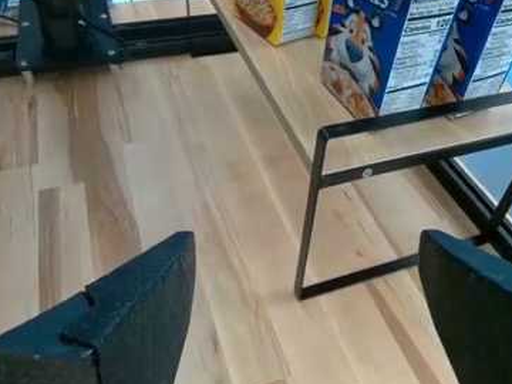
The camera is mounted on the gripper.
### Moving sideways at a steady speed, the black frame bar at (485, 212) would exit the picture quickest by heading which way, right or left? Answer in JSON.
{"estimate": "right"}

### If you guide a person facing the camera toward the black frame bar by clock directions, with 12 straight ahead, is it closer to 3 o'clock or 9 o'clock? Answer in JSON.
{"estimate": "9 o'clock"}

